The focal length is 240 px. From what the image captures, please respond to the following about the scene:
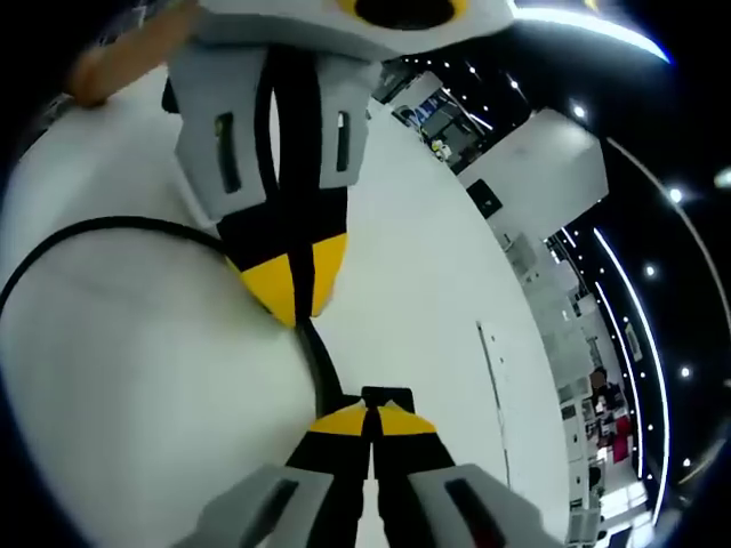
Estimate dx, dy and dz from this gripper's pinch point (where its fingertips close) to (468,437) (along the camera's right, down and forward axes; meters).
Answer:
(0.081, 0.081, 0.049)

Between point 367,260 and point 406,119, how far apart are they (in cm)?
157.3

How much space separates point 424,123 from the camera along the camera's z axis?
4.679m

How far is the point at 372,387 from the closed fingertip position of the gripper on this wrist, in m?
0.018

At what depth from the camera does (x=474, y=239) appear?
1.889 feet

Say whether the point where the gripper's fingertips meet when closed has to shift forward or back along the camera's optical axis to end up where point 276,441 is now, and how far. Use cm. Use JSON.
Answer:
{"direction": "back", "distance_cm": 3.8}

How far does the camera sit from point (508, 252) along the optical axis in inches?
85.67

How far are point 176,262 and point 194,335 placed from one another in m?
0.042

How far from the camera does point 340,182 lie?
0.096 m

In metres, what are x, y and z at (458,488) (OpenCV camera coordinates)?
(0.024, 0.053, 0.045)

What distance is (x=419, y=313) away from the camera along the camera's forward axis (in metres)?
0.220

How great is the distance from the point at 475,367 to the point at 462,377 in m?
0.041

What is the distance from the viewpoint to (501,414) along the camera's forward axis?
236 millimetres

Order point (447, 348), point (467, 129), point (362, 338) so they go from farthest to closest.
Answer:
point (467, 129) → point (447, 348) → point (362, 338)

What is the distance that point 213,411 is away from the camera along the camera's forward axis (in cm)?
7.8

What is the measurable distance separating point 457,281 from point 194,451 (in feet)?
1.117

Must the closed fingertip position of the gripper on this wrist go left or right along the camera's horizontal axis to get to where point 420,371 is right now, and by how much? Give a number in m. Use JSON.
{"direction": "right", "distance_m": 0.031}

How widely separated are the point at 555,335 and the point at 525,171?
8.108ft

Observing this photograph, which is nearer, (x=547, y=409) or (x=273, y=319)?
(x=273, y=319)

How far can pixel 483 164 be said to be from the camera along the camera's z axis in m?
2.607

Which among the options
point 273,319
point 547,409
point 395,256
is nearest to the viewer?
point 273,319

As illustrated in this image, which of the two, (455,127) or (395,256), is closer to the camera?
(395,256)

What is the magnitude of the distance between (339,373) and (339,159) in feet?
0.369

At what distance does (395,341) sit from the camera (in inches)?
7.02

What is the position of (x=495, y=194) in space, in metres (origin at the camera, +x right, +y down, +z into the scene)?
(1.537, -1.156, 2.456)

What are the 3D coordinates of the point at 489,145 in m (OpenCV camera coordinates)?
(1.861, -2.219, 2.856)

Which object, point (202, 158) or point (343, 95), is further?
point (343, 95)
